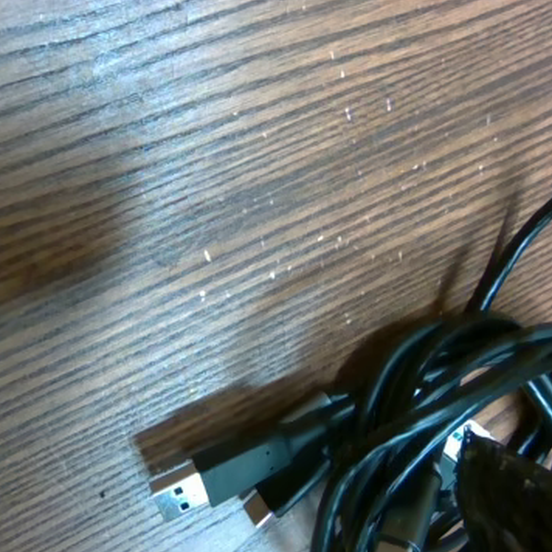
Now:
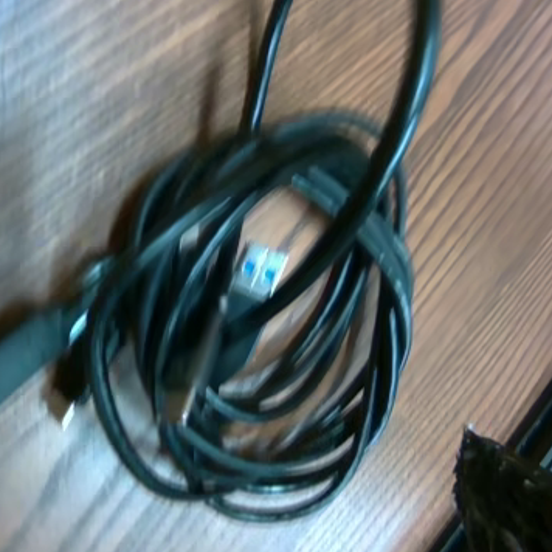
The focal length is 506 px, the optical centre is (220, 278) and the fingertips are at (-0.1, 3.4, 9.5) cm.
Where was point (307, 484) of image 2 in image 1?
out of view
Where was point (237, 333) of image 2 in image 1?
[443, 501]
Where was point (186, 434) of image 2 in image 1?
out of view
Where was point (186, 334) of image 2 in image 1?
[404, 491]
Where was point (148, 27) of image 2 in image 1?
[423, 209]
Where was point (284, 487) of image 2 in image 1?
out of view
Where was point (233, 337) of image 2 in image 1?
[439, 503]
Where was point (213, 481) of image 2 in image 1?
out of view
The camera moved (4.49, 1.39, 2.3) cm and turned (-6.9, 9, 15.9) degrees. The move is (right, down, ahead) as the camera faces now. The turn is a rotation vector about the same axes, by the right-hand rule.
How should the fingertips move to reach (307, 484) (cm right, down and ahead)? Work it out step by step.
Match in image 1: out of view, so can't triangulate
Depth ≈ 17.8 cm
Right of the camera = (x - centre x) * depth / focal length = (307 - 220) * 17.8 / 506 = 3.1 cm
Down from the camera = (y - centre y) * depth / focal length = (484 - 278) * 17.8 / 506 = 7.2 cm
Offset = (right, down, depth) - fingertips = (3.1, 7.2, 17.8) - (-0.1, 3.4, 9.5) = (3.2, 3.8, 8.3) cm
Between the fingers? no
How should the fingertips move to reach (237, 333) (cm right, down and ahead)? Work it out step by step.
Match in image 1: (443, 501)
Lens distortion: small
With the camera's turn undone = (443, 501) rotated by (6.9, -9, -15.9) degrees = (387, 370)
Parallax in x = 387 - 237 = 150 px
Pixels from centre = 387 - 220 = 167 px
Depth = (focal length * move right - pixels from centre * move ahead) / parallax = (506 * 4.49 - 167 * 2.3) / 150 = (2271.94 - 384.1) / 150 = 1887.84 / 150 = 12.6 cm
Right of the camera = (x - centre x) * depth / focal length = (237 - 220) * 12.6 / 506 = 0.4 cm
Down from the camera = (y - centre y) * depth / focal length = (333 - 278) * 12.6 / 506 = 1.4 cm
Offset = (right, down, depth) - fingertips = (0.4, 1.4, 12.6) - (-0.1, 3.4, 9.5) = (0.5, -2.0, 3.1) cm
Between the fingers? no
